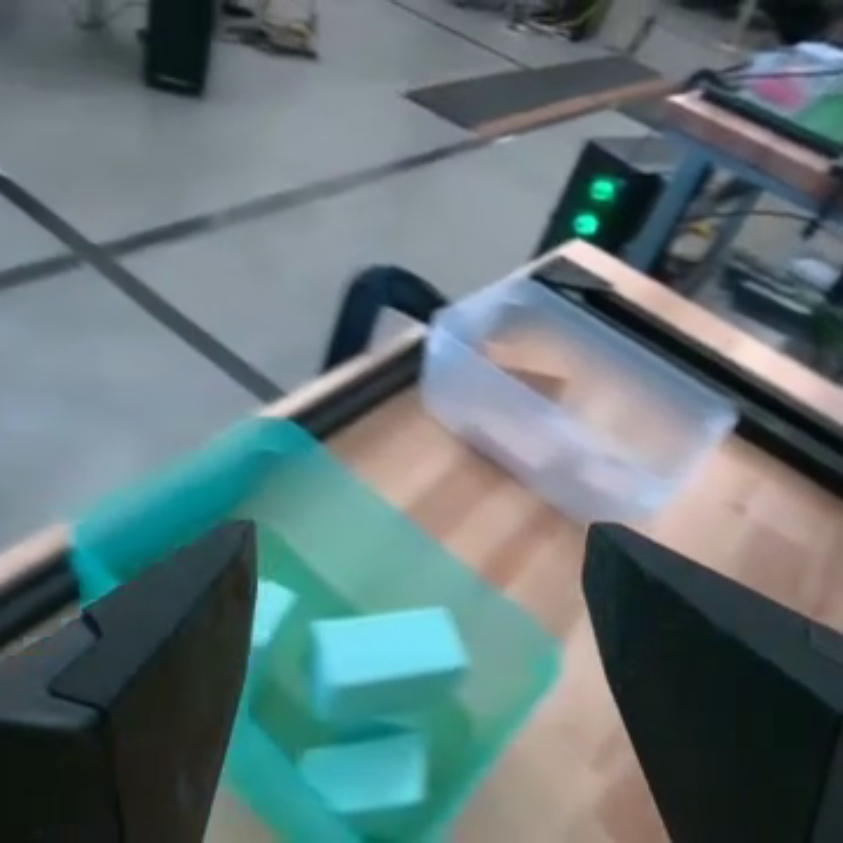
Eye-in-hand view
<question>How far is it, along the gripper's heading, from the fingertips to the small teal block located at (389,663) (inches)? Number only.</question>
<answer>6.0</answer>
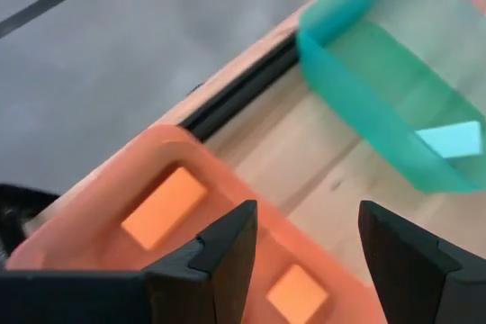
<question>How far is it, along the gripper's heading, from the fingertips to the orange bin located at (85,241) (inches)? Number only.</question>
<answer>3.1</answer>
